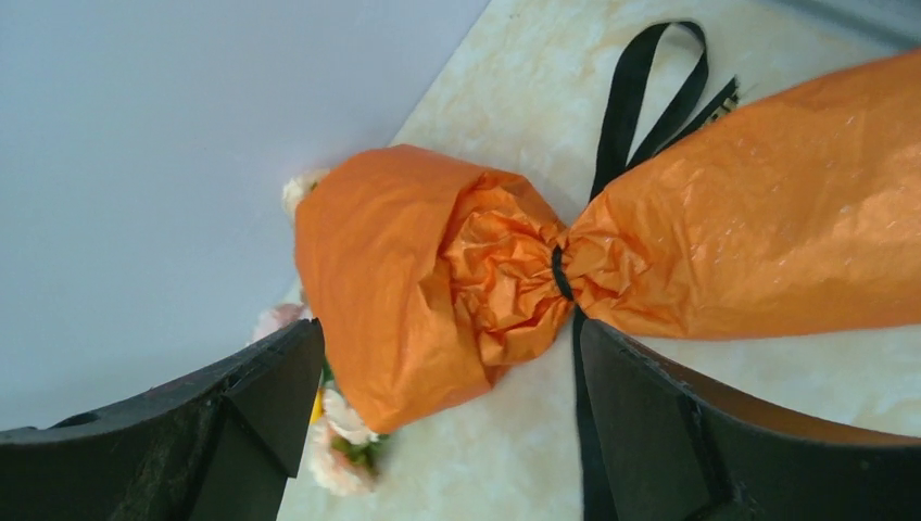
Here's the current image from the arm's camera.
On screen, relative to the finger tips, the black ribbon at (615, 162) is higher.
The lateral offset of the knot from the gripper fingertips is 7 centimetres to the right.
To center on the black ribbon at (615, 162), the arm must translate right.
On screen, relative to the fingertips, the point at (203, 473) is lower.
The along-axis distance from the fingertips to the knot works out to 10 centimetres.
